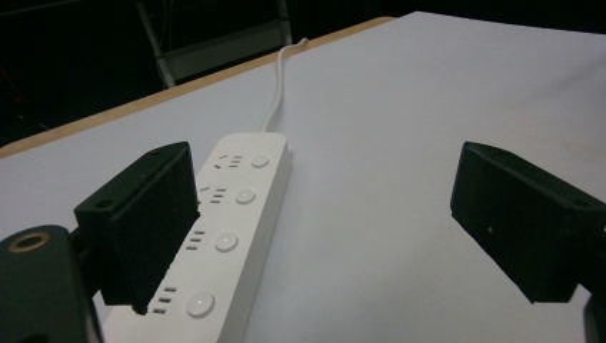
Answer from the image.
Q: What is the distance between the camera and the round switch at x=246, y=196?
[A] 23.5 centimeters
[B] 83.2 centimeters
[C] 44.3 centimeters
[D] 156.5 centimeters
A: [A]
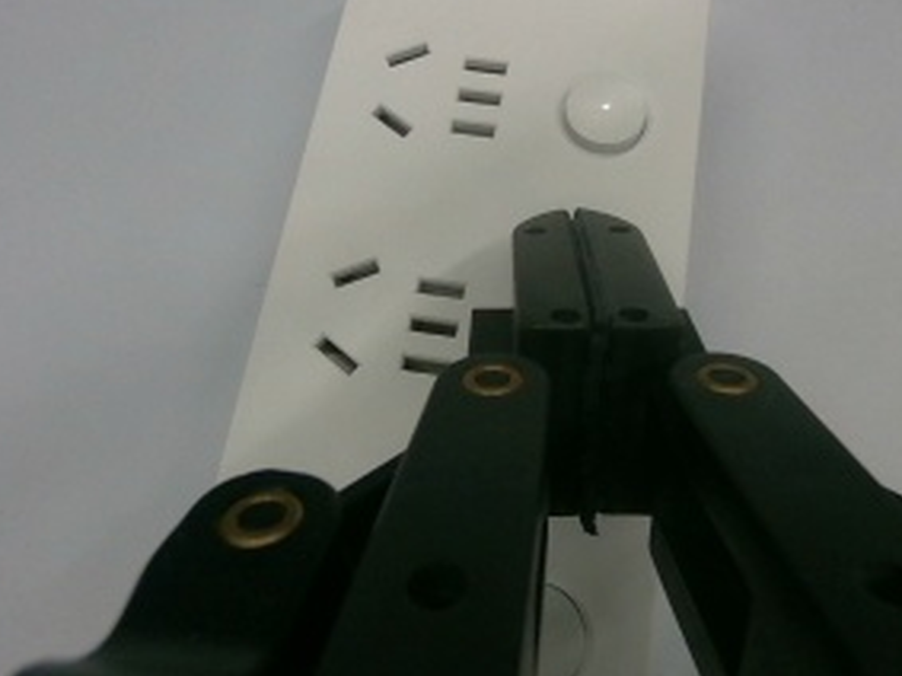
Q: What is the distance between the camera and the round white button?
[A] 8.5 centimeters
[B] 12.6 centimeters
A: [B]
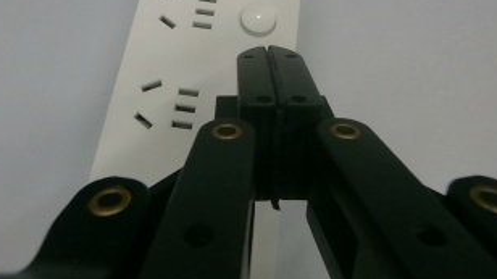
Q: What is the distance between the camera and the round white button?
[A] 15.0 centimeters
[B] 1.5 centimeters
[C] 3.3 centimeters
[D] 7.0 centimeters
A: [A]
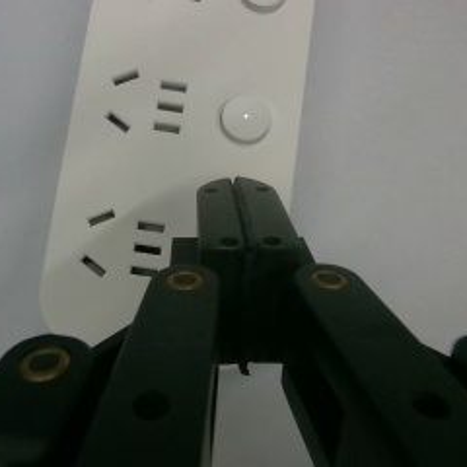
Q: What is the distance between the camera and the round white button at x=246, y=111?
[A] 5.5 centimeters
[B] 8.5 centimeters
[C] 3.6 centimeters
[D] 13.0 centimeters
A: [D]
